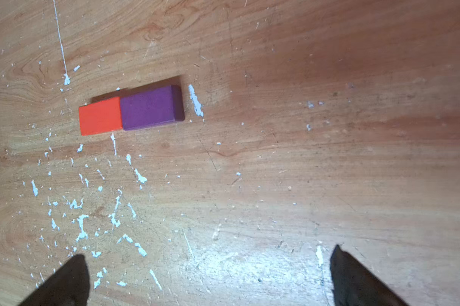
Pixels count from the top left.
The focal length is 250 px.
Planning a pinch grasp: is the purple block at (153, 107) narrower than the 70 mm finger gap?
yes
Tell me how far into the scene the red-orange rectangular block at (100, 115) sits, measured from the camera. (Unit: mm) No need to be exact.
249 mm
